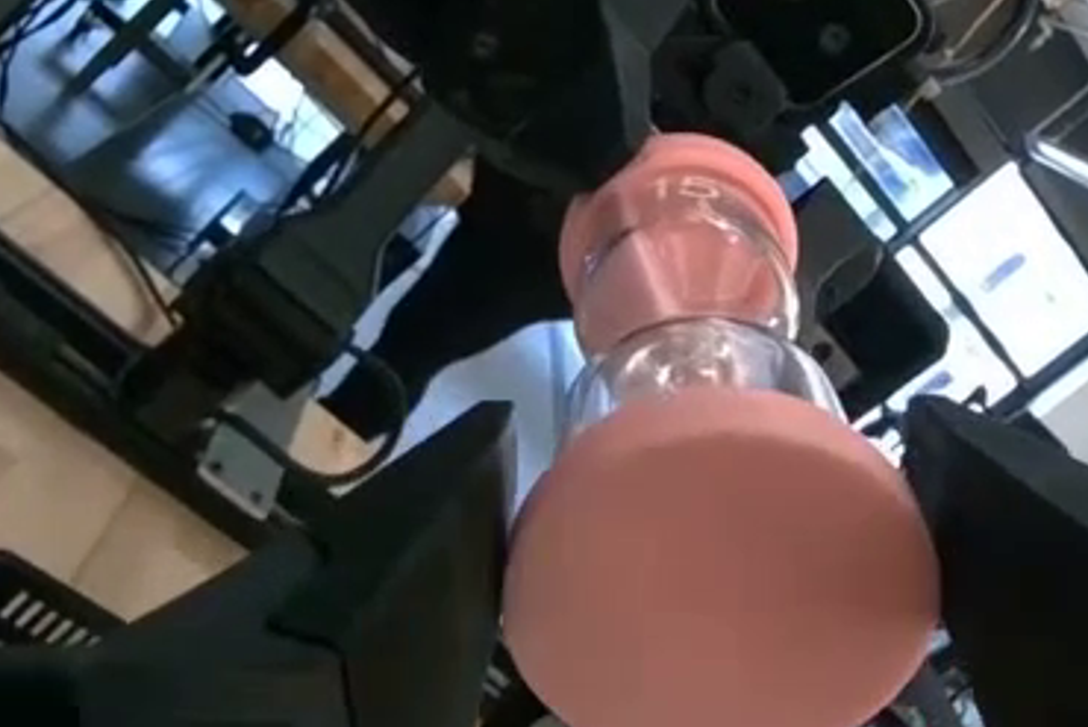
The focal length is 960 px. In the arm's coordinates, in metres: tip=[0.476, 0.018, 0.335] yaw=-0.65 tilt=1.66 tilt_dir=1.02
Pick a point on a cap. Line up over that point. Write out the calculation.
Cap: at (704, 534)
Where the gripper would land: (731, 449)
Gap right in the picture ≈ -0.003 m
Gap up in the picture ≈ -0.019 m
Picture right, in the arm's axes = (cos(yaw), sin(yaw)) = (cos(-0.65), sin(-0.65)) = (0.796, -0.605)
Picture up, in the arm's axes = (-sin(yaw), cos(yaw)) = (0.605, 0.796)
Move = gap right × picture right + gap up × picture up = -0.003 × (0.796, -0.605) + (-0.019) × (0.605, 0.796) = (-0.014, -0.013) m
Goal = tip + move = (0.476, 0.018) + (-0.014, -0.013) = (0.462, 0.005) m
Distance to move = √((-0.014)² + (-0.013)²) = 0.019 m
Lined up before moving (within 0.02 m)? 0.019 < 0.02, so yes
